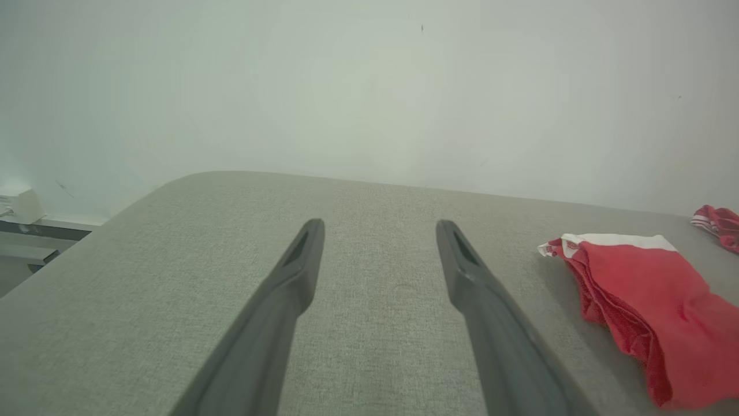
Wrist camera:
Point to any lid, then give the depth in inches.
Not in the image
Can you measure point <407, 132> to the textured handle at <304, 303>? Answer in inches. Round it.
Can't see any textured handle
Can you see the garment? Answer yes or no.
Yes
